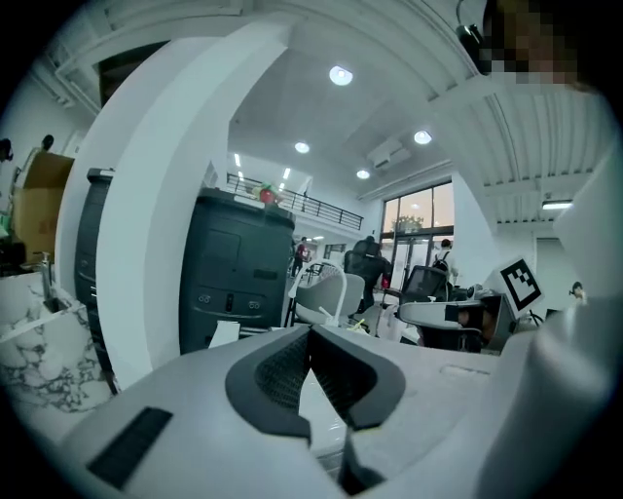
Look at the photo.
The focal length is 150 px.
the depth at the point at column 409, row 315, in metres? Leave out the unit.

0.16

Of the point at column 426, row 345 and the point at column 244, row 135, which is a longer way from the camera?

point at column 244, row 135

Depth to the point at column 325, row 212, please. Report lengths in metres. Leave out the unit.

6.78

Tell me the distance from the viewpoint to the point at column 233, row 140. Report lengths in metres. Leave out the unit.

4.49

